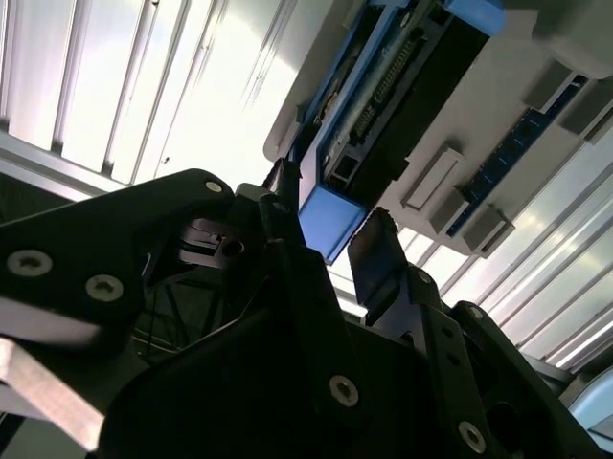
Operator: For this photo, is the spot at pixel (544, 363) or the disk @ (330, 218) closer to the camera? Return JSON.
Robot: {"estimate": "disk @ (330, 218)"}
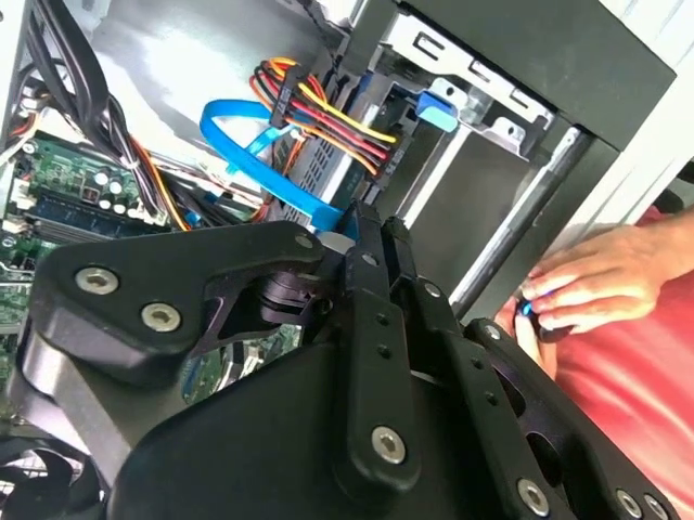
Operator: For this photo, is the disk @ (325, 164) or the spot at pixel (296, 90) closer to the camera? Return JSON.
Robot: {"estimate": "spot at pixel (296, 90)"}
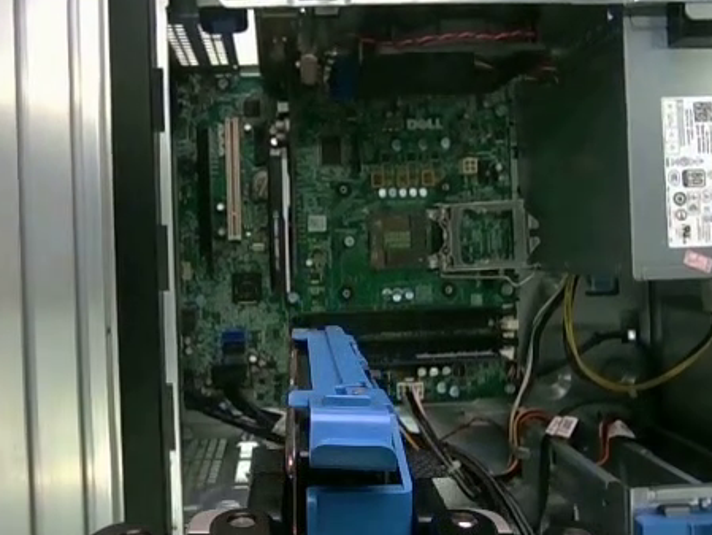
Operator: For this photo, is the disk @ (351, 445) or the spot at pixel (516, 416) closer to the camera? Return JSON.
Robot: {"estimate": "disk @ (351, 445)"}
